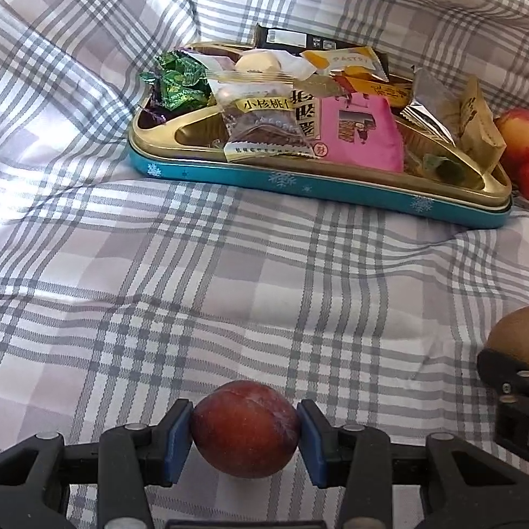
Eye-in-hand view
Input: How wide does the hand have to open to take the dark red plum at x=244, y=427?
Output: approximately 1.4in
